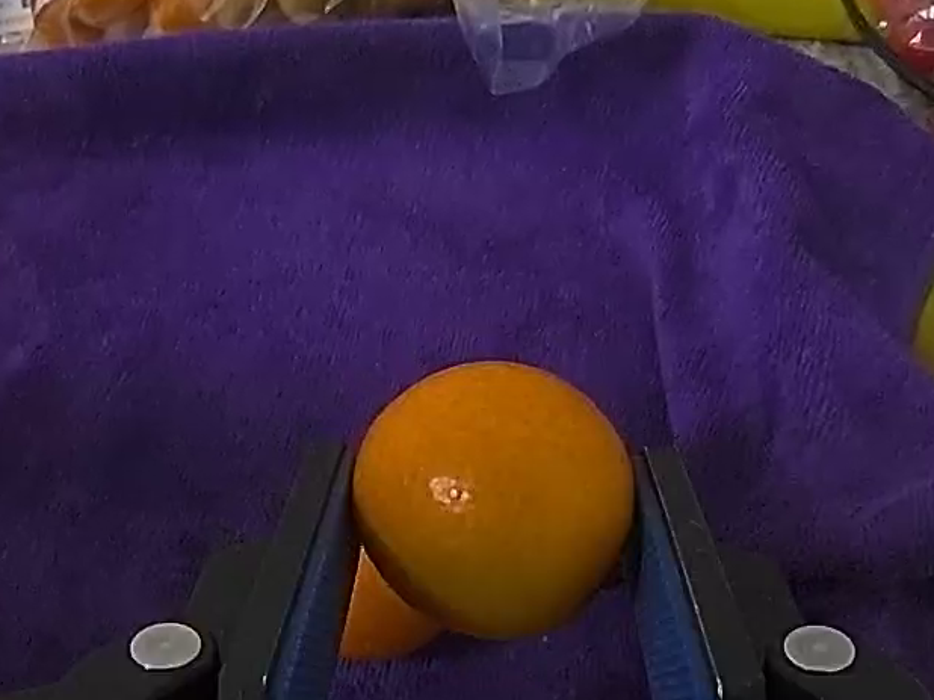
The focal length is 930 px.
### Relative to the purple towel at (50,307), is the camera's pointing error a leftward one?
no

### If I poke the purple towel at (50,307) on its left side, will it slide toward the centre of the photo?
yes

